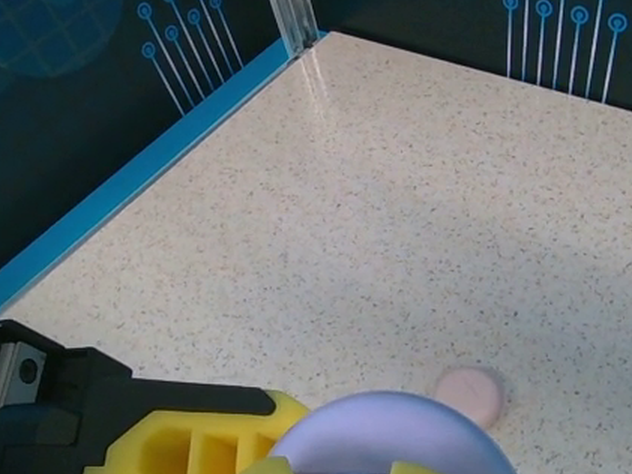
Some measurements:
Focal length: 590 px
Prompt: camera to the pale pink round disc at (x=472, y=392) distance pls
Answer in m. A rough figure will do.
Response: The pale pink round disc at (x=472, y=392) sits about 0.41 m away.

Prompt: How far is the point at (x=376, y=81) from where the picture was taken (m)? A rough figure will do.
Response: Somewhere near 0.72 m.

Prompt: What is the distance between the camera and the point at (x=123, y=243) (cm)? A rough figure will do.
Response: I'd say 64 cm.

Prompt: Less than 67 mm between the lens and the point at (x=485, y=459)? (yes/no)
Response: no

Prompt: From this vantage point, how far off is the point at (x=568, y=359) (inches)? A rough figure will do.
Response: Around 17 in.

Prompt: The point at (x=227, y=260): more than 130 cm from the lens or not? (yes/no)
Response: no

